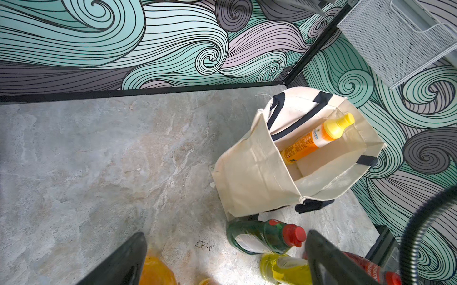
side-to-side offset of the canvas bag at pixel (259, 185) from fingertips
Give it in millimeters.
61 millimeters right
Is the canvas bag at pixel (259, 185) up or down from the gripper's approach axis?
down
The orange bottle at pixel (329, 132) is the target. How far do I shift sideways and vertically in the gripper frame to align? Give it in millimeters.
281 millimeters right, 77 millimeters down
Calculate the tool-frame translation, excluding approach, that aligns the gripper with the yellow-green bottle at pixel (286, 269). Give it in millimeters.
123 millimeters right, 268 millimeters down
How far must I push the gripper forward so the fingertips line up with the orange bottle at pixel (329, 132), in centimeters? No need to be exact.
approx. 34 centimeters
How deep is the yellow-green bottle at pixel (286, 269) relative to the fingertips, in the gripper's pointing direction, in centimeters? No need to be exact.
approx. 12 centimeters
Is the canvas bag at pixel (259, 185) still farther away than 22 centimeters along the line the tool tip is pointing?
no
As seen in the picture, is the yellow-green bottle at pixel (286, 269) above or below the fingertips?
below
